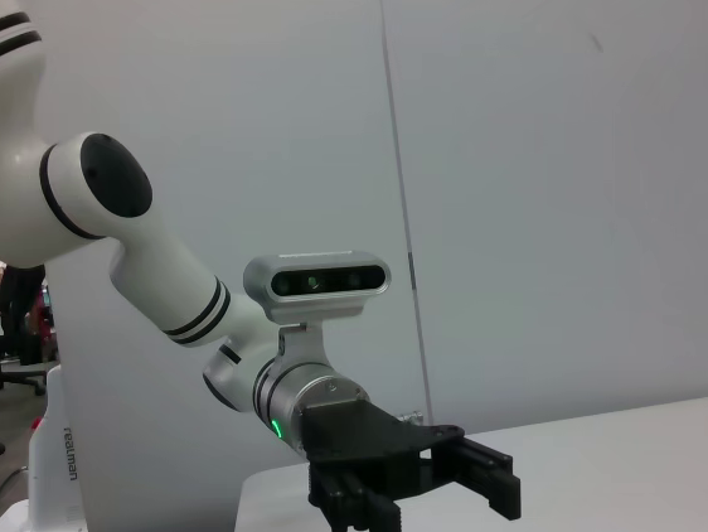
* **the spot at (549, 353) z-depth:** 89.9 centimeters
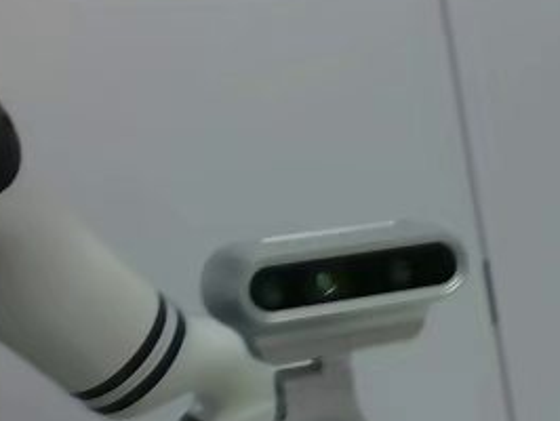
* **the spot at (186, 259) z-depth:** 82.8 centimeters
